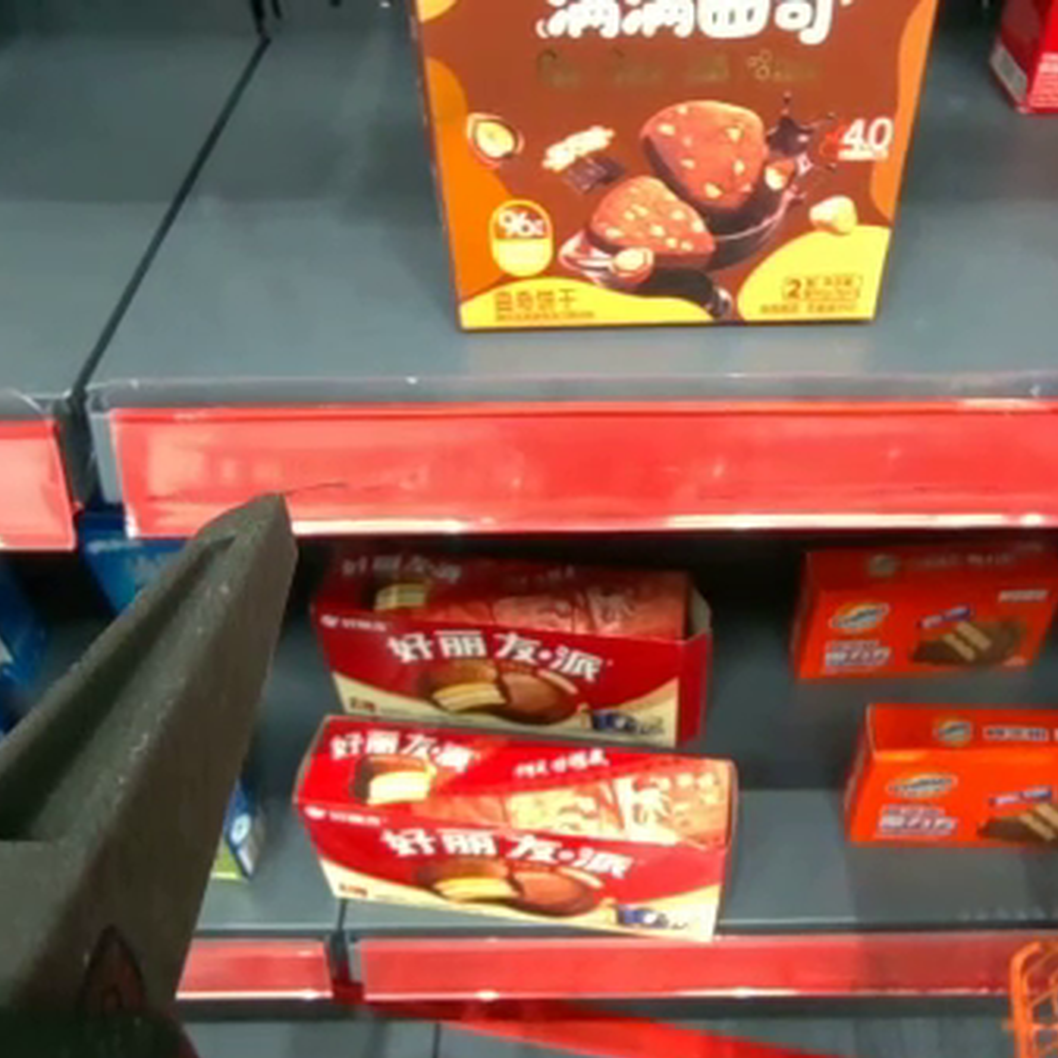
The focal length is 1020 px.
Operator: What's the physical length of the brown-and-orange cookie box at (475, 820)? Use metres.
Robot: 0.218
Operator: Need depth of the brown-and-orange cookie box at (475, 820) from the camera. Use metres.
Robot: 0.511
